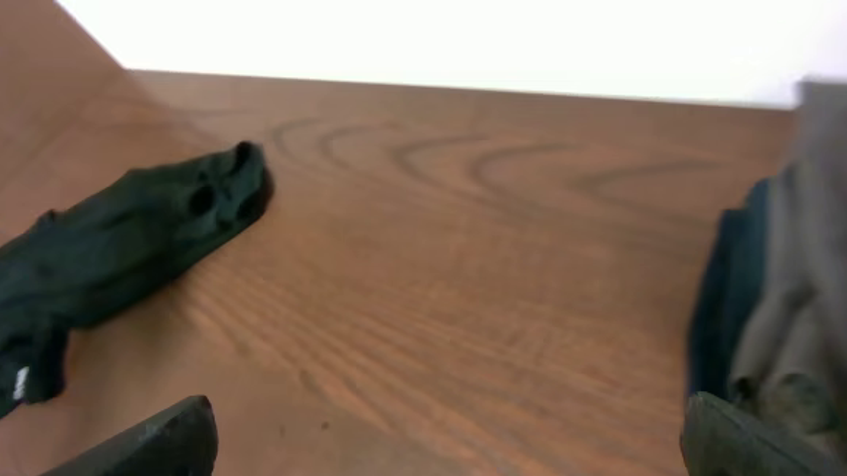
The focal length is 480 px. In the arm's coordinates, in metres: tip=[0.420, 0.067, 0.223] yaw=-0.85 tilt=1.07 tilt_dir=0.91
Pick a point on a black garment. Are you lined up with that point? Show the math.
Black garment: at (733, 276)
Spot straight below the gripper: below the picture
Error right in the picture ≈ 0.120 m
Error up in the picture ≈ 0.132 m
Picture right, in the arm's axes = (cos(yaw), sin(yaw)) = (cos(-0.85), sin(-0.85)) = (0.660, -0.751)
Picture up, in the arm's axes = (-sin(yaw), cos(yaw)) = (0.751, 0.660)
Move = error right × picture right + error up × picture up = 0.120 × (0.660, -0.751) + 0.132 × (0.751, 0.660) = (0.178, -0.003) m
New position = tip + move = (0.420, 0.067) + (0.178, -0.003) = (0.598, 0.064) m
Length of the move = √(0.178² + (-0.003)²) = 0.178 m
Lined up (within 0.02 m)? 0.178 ≥ 0.02, so no
